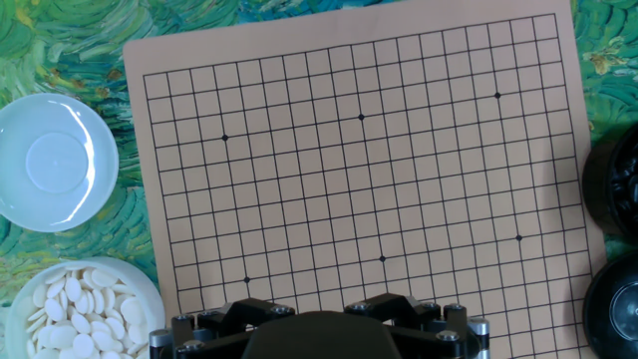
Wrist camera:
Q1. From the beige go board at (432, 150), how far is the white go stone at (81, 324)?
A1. 0.363 m

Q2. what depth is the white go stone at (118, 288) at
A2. 0.400 m

